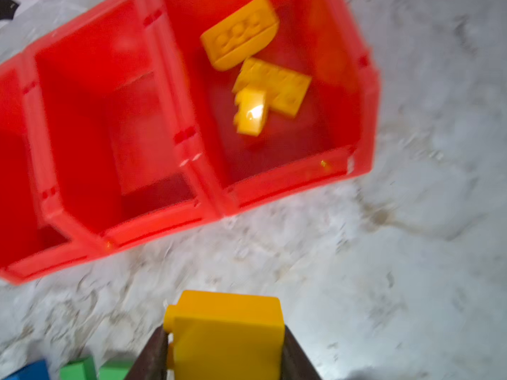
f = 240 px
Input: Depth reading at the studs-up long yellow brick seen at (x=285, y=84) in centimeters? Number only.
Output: 21.0
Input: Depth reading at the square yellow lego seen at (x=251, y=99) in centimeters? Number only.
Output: 19.0
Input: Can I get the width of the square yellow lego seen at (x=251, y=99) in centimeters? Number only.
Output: 2.3
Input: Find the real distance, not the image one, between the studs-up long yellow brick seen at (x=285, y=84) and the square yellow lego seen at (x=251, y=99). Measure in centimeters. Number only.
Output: 4.3
